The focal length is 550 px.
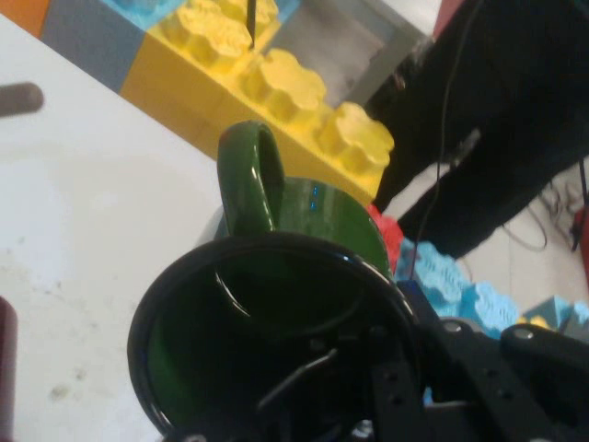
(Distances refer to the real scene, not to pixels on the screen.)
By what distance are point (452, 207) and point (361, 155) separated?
0.993 feet

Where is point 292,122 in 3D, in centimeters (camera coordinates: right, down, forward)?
(-0.6, -16.3, 91.8)

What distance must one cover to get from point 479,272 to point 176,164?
1.549m

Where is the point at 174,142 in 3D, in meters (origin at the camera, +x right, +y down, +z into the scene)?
(-0.133, -0.086, 0.612)

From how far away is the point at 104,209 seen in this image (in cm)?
51.6

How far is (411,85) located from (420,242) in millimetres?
324

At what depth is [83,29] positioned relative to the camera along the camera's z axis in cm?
89.6

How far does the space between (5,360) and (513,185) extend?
92.1 cm

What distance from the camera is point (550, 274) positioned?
2195 mm

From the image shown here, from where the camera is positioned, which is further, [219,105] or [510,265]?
[510,265]

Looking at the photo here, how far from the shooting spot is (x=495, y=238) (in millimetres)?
2118

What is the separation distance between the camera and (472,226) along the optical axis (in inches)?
44.08

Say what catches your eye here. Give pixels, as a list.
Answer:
- green mug [275, 341]

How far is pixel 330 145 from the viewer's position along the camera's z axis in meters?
0.929

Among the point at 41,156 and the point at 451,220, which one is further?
the point at 451,220

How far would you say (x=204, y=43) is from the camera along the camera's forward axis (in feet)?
2.889

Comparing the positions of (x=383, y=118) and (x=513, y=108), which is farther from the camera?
(x=383, y=118)

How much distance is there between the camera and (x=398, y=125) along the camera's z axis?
3.490 feet
